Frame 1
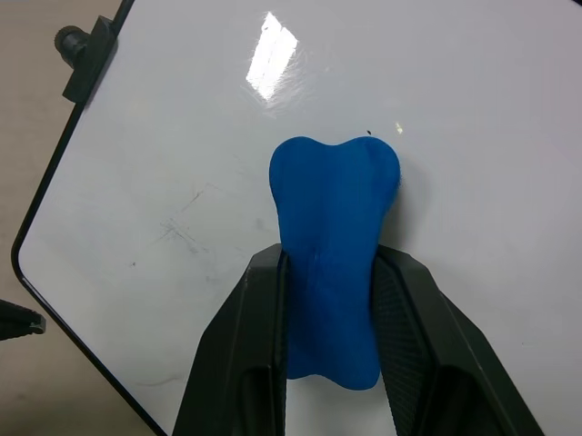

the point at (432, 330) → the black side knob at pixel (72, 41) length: 0.145 meters.
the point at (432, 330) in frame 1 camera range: 0.062 meters.
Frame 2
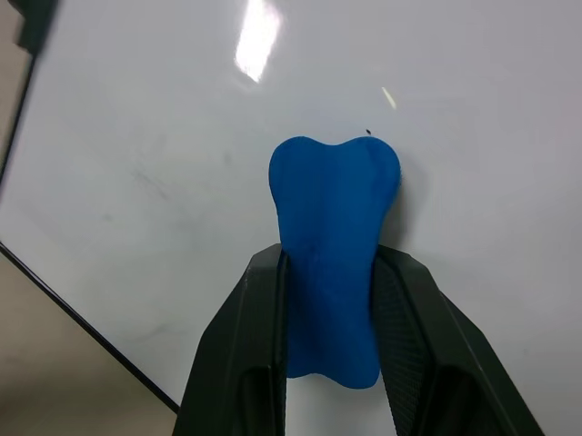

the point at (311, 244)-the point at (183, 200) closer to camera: The point at (311, 244).
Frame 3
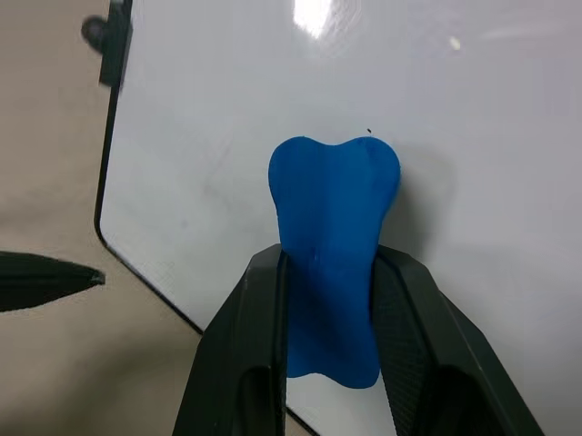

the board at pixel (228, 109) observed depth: 0.126 meters.
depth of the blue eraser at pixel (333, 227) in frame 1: 0.086 meters.
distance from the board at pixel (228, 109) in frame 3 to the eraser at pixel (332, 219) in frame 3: 0.064 meters.
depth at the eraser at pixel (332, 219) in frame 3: 0.086 meters.
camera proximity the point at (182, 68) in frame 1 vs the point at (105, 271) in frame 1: The point at (182, 68) in frame 1.
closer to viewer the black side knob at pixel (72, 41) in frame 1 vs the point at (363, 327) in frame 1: The point at (363, 327) in frame 1.
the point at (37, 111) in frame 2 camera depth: 0.134 meters.
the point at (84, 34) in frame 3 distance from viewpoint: 0.140 meters.
